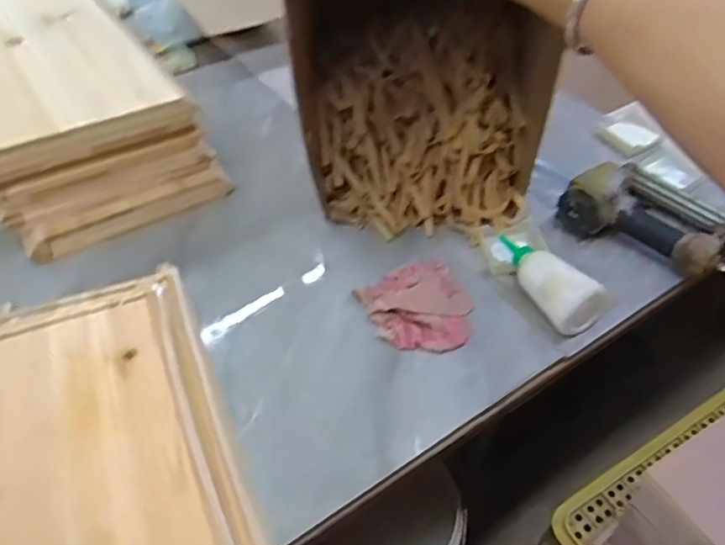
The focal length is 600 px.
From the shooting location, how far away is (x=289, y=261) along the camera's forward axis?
0.74 meters

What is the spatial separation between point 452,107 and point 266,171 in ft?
0.89

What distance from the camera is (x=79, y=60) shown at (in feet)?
2.64

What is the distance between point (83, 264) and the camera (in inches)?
29.57

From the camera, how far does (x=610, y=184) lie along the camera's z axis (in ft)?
2.38

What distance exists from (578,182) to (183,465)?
0.55m

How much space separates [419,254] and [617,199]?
25.4 cm

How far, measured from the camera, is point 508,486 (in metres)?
1.17

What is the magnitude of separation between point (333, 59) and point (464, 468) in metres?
0.82

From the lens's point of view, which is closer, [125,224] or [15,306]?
[15,306]

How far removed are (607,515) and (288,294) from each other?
23.98 inches

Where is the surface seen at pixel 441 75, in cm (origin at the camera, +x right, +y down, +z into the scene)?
(9.9, -23.5, 74.3)

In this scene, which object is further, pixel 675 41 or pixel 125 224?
pixel 125 224

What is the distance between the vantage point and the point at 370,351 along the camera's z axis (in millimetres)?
639

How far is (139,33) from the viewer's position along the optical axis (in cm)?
111.7

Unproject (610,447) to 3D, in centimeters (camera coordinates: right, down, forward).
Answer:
(49.5, 34.9, 112.1)

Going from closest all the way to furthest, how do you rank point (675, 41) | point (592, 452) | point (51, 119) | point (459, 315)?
point (675, 41) → point (459, 315) → point (51, 119) → point (592, 452)

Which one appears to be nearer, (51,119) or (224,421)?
(224,421)

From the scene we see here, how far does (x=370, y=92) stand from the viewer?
29.51 inches

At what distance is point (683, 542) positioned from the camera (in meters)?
0.60

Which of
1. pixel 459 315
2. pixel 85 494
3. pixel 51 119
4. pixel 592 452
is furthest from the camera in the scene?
pixel 592 452

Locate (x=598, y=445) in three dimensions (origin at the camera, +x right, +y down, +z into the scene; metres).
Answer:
(0.473, 0.346, 1.129)

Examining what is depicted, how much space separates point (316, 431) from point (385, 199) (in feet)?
1.04
